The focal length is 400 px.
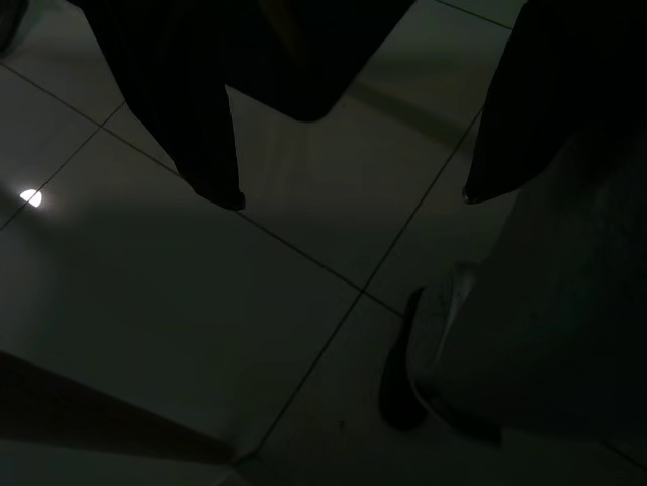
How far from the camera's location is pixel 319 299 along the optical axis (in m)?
0.596

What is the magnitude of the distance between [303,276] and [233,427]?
0.231 m

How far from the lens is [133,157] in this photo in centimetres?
74.7

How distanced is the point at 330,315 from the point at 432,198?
24.1 cm

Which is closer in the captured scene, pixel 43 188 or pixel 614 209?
pixel 614 209

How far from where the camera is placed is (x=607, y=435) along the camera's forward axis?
134 millimetres

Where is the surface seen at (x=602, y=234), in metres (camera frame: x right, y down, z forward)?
(0.060, -0.003, 0.085)

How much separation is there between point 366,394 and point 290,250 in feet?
0.781

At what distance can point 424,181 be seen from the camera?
2.098ft

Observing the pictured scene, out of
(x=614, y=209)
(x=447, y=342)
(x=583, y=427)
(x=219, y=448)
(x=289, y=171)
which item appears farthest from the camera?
(x=289, y=171)

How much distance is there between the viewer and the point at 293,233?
0.637m

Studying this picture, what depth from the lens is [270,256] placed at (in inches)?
24.70

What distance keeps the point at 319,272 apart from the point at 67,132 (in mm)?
593

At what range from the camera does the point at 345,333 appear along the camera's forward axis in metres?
0.574

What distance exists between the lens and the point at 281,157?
68.3cm

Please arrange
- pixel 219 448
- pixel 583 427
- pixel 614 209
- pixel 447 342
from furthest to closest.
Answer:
pixel 219 448, pixel 447 342, pixel 583 427, pixel 614 209

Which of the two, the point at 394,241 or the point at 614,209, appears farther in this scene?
the point at 394,241

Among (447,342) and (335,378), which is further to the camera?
(335,378)

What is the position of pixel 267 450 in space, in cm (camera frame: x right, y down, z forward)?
(-7.5, 26.5, 53.1)

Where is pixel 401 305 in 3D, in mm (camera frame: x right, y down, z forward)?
(113, 79, 581)

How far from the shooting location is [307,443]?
530 millimetres

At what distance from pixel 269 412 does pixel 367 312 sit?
0.634 ft

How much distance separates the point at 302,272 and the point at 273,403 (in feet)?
0.624
